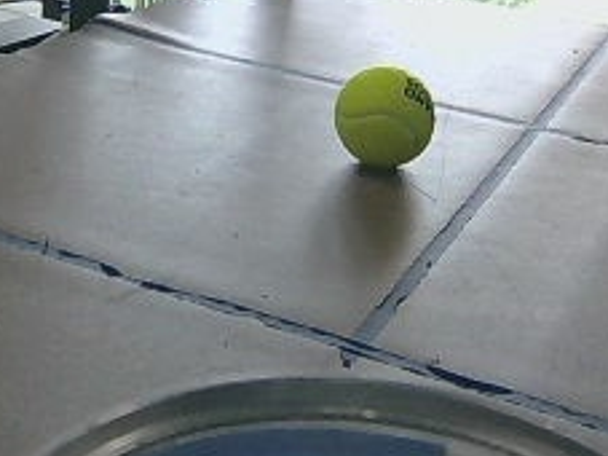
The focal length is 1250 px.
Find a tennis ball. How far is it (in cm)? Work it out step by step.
Pixel: (384, 114)
Edges: (384, 65), (384, 167)
Apparent size = 167 − 65 = 102 px
Actual size ≈ 6.7 cm
Distance from the camera = focal length × actual size / apparent size = 1250 × 6.7 / 102 = 82.1 cm
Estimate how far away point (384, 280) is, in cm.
66.6
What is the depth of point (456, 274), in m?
0.681
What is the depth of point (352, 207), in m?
0.762
